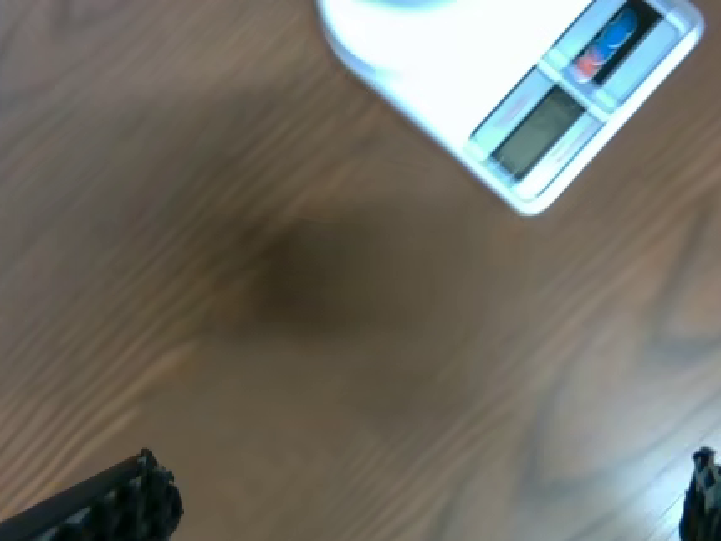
gripper centering move for the scale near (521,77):
5cm right, 5cm up
